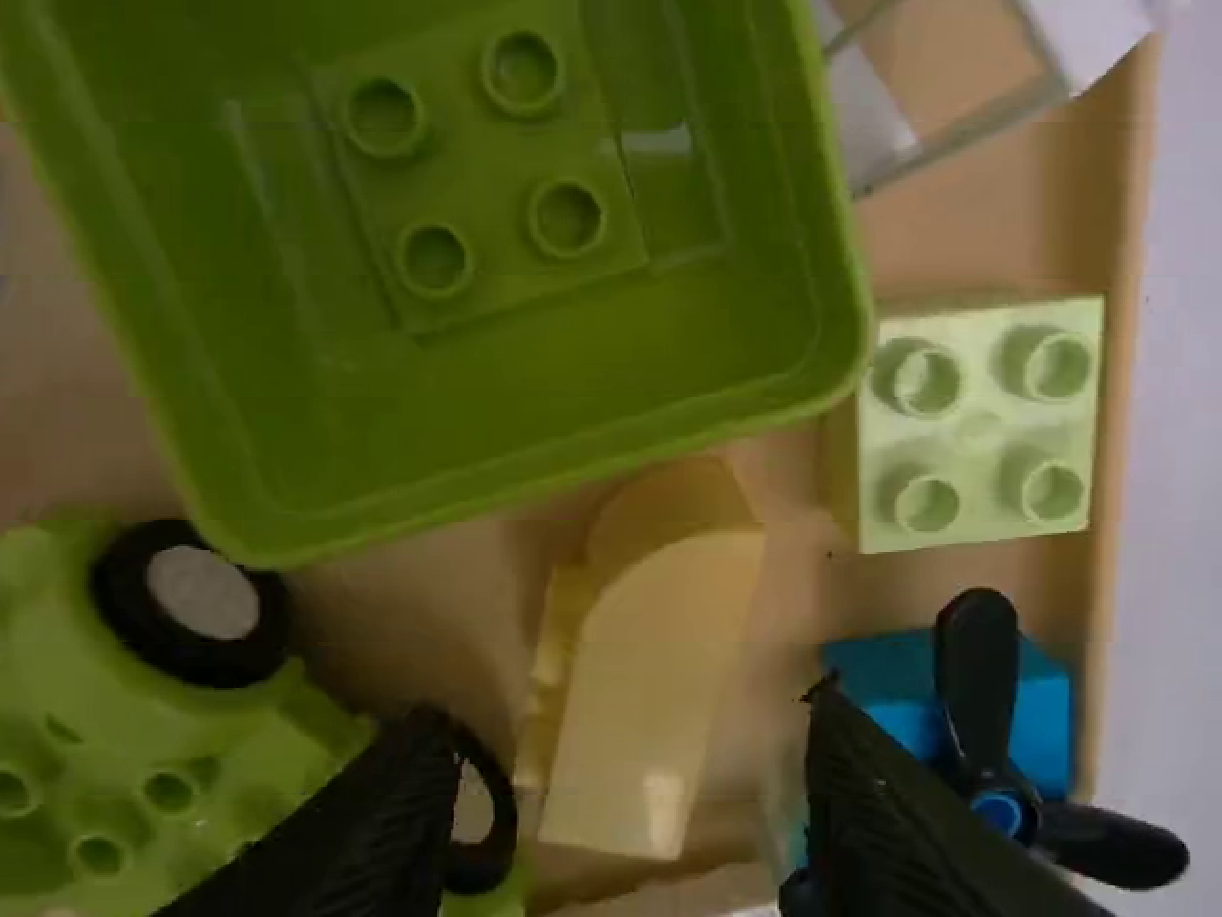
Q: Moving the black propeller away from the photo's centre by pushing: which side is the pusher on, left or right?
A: left
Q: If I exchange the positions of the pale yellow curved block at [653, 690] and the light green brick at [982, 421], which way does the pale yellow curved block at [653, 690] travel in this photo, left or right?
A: right
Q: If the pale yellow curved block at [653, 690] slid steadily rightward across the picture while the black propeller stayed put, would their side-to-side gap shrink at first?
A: yes
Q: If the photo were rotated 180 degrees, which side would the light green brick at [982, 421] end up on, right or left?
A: left
